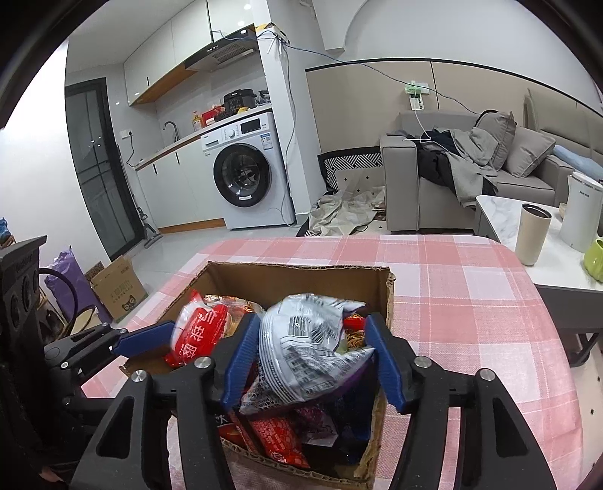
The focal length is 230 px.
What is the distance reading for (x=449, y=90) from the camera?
4.012ft

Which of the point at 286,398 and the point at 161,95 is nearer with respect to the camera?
the point at 286,398

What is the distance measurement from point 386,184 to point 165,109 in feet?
8.990

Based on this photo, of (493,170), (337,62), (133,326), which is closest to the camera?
(133,326)

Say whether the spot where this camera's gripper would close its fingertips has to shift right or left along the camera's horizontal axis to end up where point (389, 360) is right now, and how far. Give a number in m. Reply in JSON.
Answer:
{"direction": "right", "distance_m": 0.030}

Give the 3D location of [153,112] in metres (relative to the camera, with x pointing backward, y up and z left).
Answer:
(-1.989, 1.896, 2.019)

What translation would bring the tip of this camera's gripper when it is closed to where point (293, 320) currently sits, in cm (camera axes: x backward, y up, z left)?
(0.8, 0.4, 1.1)

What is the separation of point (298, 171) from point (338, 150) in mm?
514

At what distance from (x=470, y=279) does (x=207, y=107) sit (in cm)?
264.3

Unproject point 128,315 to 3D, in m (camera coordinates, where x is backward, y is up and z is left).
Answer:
(-1.196, -0.386, 1.263)

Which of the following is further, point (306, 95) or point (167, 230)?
point (167, 230)

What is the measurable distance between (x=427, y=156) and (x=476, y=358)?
1.231 metres

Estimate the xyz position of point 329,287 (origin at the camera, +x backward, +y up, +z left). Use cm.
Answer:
(-22.4, -2.7, -1.8)

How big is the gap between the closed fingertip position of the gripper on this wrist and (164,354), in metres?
0.162

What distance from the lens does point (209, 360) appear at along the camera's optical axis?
75 mm

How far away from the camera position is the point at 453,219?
1.180m

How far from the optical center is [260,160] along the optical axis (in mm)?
1544

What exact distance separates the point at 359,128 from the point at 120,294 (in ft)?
7.319

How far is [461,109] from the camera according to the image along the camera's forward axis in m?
1.277

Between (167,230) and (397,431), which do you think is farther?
(167,230)

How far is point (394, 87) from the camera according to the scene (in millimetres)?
1385

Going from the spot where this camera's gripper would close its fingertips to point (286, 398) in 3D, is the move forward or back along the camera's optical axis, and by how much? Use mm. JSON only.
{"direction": "back", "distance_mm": 30}

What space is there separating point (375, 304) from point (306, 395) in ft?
0.445

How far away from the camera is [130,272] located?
4.002 feet

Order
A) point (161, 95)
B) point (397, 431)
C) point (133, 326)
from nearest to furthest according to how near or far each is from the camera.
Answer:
point (397, 431) → point (133, 326) → point (161, 95)

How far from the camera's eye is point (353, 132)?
5.675ft

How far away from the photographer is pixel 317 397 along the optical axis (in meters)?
0.101
